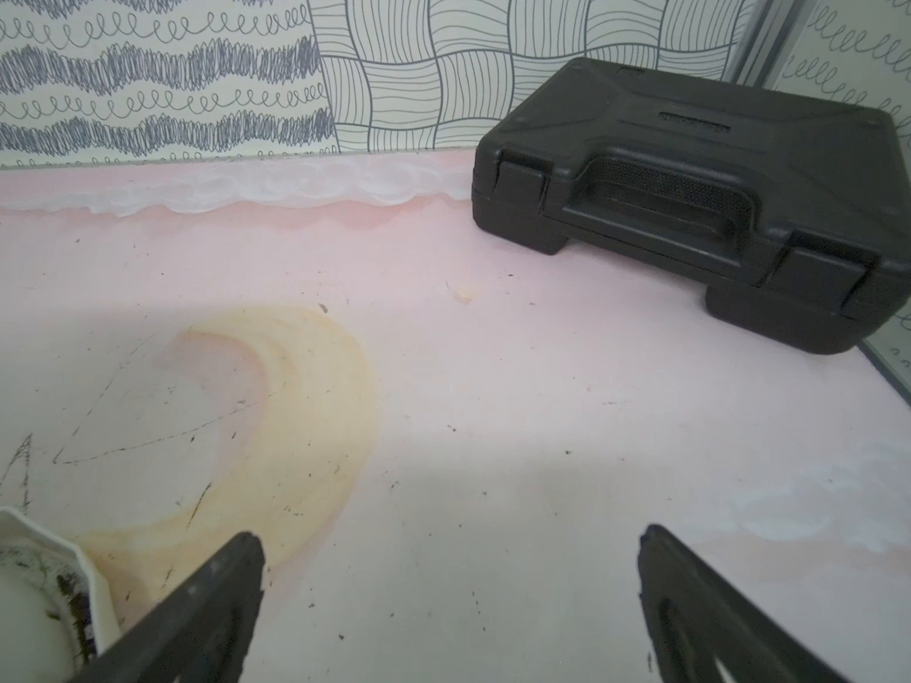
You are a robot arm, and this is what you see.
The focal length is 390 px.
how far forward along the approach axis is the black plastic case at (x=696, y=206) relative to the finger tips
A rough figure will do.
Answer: 17 centimetres ahead.
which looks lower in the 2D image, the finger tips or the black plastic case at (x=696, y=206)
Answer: In the 2D image, the finger tips appear lower than the black plastic case at (x=696, y=206).
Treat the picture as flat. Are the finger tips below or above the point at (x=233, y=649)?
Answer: In the picture, the finger tips are above the point at (x=233, y=649).
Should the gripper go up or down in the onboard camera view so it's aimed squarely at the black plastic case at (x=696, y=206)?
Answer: Up, in the image.
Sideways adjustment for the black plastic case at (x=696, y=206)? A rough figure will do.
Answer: My estimate is 14 centimetres to the right.
